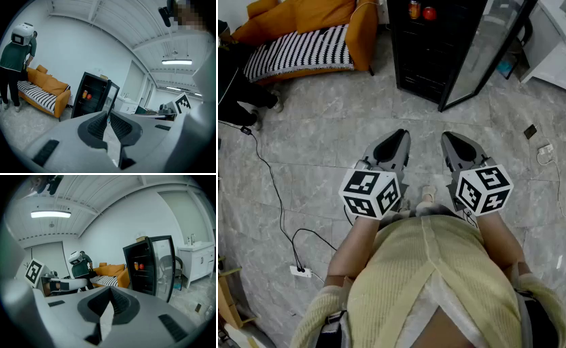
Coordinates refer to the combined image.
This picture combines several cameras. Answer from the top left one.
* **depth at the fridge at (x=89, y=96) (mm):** 764
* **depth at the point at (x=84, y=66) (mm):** 1214
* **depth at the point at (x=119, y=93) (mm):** 1896
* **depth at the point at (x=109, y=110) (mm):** 894
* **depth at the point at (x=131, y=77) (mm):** 2266
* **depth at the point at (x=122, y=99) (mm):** 1455
